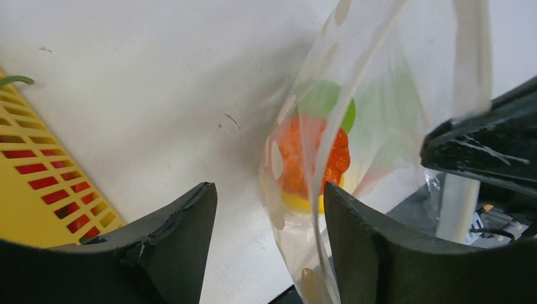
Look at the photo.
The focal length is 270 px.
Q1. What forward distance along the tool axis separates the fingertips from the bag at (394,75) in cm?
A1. 24

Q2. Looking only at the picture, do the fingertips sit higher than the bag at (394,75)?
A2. no

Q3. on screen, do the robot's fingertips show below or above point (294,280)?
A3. above

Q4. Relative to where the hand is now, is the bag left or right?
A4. right

